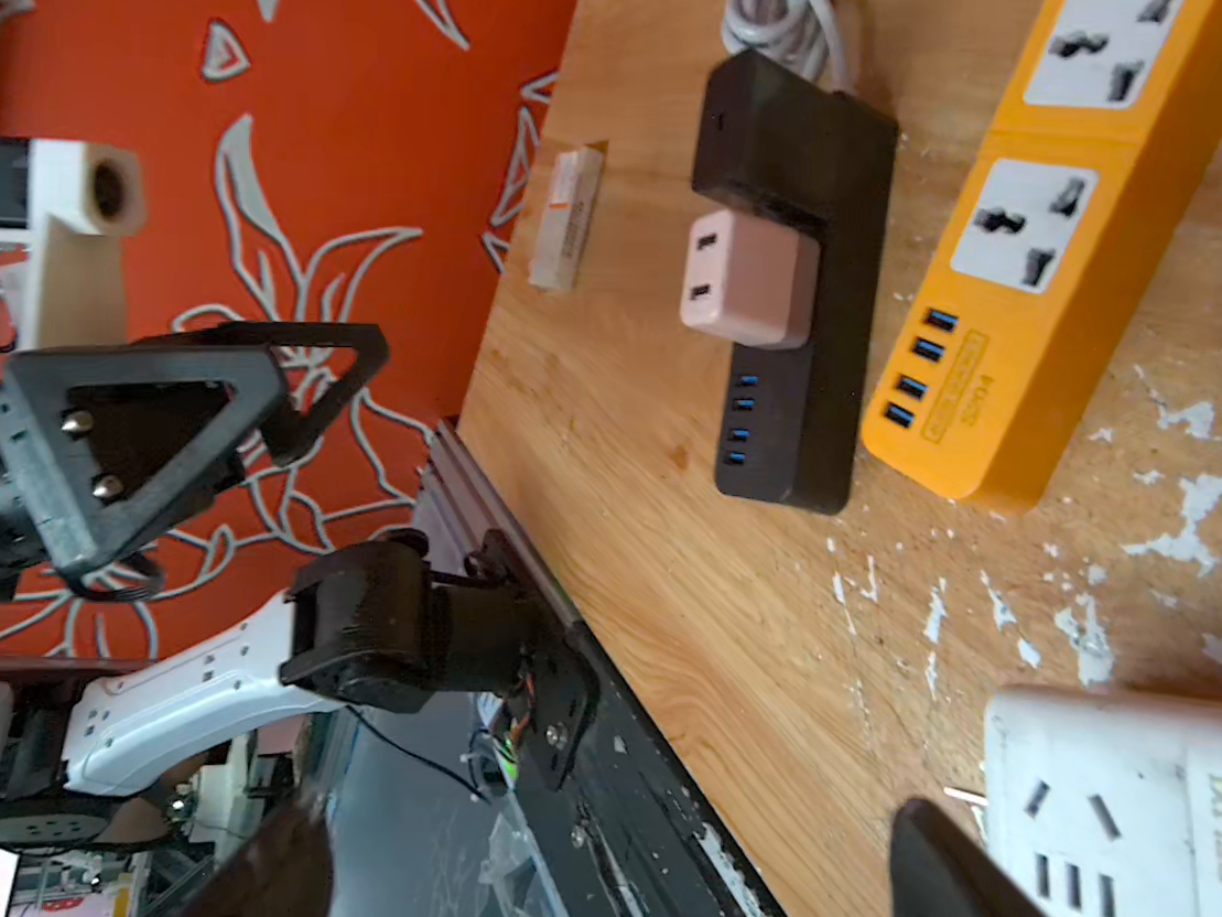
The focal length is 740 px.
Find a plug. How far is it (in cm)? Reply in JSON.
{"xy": [753, 259], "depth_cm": 27.3}
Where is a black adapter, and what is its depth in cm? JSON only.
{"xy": [797, 153], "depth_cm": 28.1}
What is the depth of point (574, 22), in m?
0.64
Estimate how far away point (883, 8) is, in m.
0.33
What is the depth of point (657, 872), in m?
0.35
